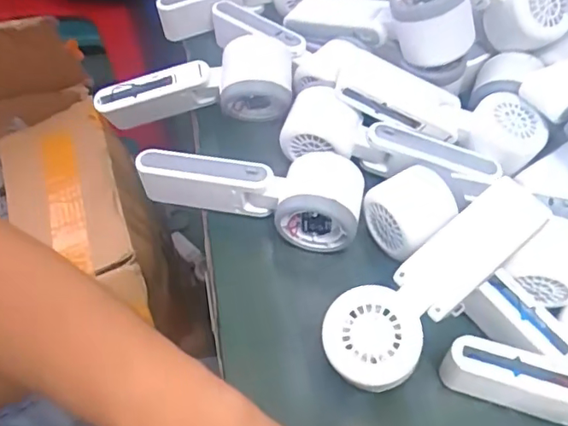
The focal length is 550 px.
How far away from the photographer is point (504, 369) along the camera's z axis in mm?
326

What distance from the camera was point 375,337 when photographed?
1.049 ft

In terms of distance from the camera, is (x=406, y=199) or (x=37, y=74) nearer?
(x=406, y=199)

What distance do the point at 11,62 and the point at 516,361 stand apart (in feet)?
2.250

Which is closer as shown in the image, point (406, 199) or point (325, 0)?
point (406, 199)

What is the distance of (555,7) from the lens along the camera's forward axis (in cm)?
43.6

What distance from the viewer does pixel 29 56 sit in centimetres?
69.7

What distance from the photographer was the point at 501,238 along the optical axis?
0.341m

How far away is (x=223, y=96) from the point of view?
17.59 inches

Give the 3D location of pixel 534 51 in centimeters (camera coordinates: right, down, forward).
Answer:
(20.9, -13.5, 45.7)

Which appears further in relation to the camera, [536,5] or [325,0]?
[325,0]

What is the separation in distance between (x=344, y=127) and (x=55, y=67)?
18.30 inches

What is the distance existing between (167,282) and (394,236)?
49.0 centimetres

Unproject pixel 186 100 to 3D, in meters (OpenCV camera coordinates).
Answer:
(-0.083, -0.096, 0.467)

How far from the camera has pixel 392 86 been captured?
1.363 feet

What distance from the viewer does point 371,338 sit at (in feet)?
1.051

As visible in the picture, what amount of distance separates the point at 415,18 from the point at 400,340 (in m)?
0.239

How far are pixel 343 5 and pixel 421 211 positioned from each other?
0.709ft

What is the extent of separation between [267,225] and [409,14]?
0.191 metres

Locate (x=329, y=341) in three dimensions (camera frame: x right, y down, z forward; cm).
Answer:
(2.7, 7.6, 32.3)

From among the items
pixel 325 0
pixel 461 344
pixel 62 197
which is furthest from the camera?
pixel 62 197

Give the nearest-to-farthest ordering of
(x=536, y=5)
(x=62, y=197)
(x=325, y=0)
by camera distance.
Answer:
(x=536, y=5), (x=325, y=0), (x=62, y=197)

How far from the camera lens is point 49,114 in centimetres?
79.4
